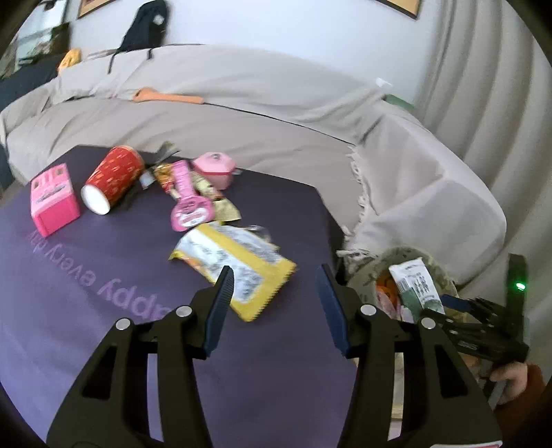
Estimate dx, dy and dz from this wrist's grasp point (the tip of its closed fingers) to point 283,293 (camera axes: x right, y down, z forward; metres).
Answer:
(0.009, 0.038, 0.073)

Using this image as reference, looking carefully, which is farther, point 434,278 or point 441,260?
point 441,260

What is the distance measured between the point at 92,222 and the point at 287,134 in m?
0.590

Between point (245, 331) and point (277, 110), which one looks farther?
point (277, 110)

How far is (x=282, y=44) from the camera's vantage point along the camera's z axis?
2.596ft

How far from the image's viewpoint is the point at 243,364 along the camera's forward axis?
14.1 cm

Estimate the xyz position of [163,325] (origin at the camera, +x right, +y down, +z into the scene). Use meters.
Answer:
(-0.041, 0.039, 0.063)

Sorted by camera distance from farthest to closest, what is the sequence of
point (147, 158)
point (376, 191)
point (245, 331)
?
1. point (376, 191)
2. point (147, 158)
3. point (245, 331)

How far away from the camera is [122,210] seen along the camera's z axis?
0.764ft

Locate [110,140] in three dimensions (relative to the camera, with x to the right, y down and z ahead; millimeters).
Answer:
(-456, -223, 431)

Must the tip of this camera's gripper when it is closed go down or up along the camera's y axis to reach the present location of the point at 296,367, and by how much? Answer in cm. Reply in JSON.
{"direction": "down", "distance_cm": 9.0}

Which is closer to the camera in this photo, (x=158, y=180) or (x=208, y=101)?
(x=158, y=180)

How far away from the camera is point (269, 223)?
27.9cm

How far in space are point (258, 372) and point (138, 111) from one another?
89.3 centimetres

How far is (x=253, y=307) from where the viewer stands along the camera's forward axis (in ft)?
0.556

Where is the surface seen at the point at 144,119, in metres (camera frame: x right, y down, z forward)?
(-0.423, -0.328, 0.541)

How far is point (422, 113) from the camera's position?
71.1 cm

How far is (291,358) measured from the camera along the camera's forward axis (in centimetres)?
15.3

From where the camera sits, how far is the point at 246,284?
0.584ft

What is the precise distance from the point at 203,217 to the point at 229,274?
13.9cm

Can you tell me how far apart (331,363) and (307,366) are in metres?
0.023

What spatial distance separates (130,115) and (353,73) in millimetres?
1020

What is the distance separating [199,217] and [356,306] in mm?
197

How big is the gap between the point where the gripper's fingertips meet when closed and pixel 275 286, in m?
0.051

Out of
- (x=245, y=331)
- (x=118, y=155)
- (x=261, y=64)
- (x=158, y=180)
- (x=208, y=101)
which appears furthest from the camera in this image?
(x=208, y=101)

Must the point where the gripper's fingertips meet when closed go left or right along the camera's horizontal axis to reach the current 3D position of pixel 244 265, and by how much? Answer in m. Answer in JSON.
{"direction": "left", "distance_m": 0.026}

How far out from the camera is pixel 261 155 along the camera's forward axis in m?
0.500
